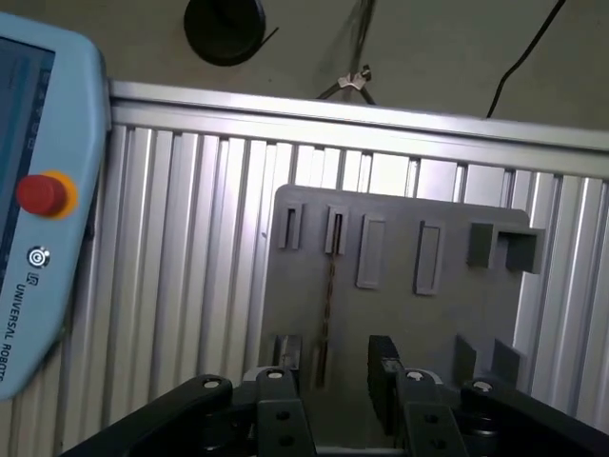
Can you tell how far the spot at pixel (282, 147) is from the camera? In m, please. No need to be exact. around 0.31 metres
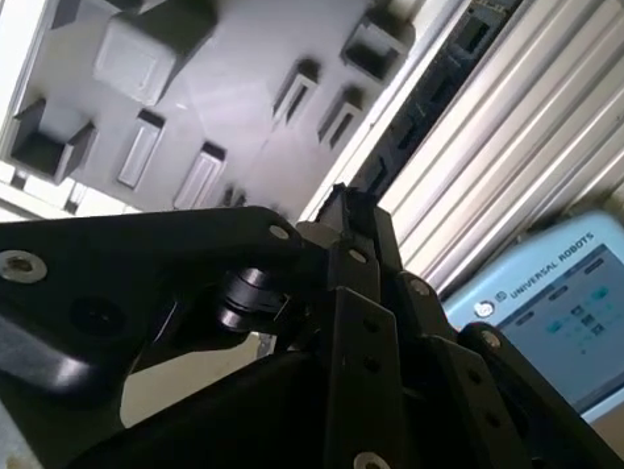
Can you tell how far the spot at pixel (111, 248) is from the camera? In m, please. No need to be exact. around 0.08 metres
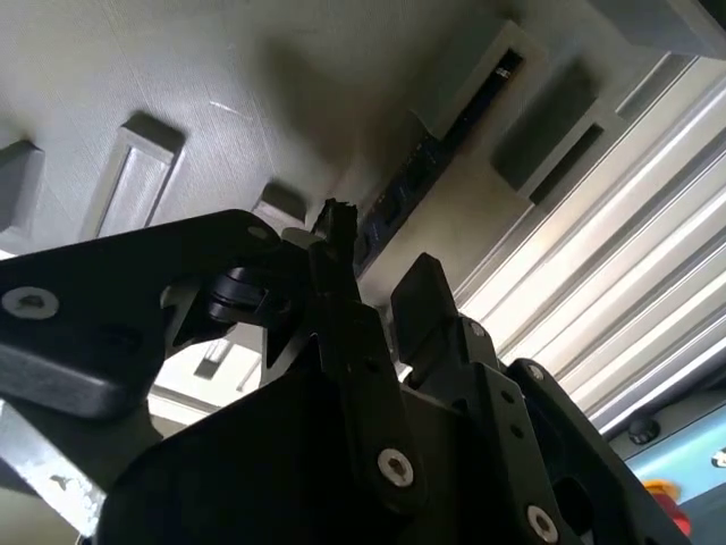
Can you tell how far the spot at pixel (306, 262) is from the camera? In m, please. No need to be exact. around 0.11 metres
